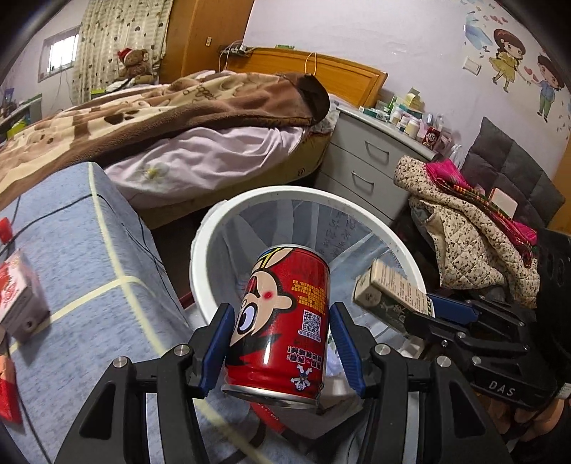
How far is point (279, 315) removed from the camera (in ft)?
0.314

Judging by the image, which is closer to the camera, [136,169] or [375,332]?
[375,332]

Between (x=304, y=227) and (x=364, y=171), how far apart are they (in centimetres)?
58.2

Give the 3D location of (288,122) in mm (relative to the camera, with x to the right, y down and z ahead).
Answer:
(18, -424, 643)

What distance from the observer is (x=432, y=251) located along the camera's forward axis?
0.495 m

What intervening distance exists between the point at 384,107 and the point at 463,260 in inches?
36.13

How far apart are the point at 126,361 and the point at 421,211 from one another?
616 millimetres

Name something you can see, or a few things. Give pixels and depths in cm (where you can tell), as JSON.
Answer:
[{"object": "bed", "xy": [200, 118], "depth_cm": 48.0}, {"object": "brown blanket", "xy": [150, 107], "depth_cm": 59.5}, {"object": "flowered jacket", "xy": [460, 228], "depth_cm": 40.2}, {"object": "chair", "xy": [510, 168]}]

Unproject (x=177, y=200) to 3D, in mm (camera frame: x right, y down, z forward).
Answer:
(-250, -118, 470)

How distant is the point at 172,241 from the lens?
62.0cm

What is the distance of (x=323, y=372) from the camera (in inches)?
3.73

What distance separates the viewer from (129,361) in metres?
0.062

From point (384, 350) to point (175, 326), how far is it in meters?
0.157

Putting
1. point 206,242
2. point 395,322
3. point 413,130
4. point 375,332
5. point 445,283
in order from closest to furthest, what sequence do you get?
1. point 395,322
2. point 206,242
3. point 375,332
4. point 445,283
5. point 413,130

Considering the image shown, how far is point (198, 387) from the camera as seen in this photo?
6.1 centimetres

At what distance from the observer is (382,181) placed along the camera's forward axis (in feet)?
2.339

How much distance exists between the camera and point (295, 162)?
0.752 meters

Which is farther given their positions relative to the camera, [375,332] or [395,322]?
[375,332]
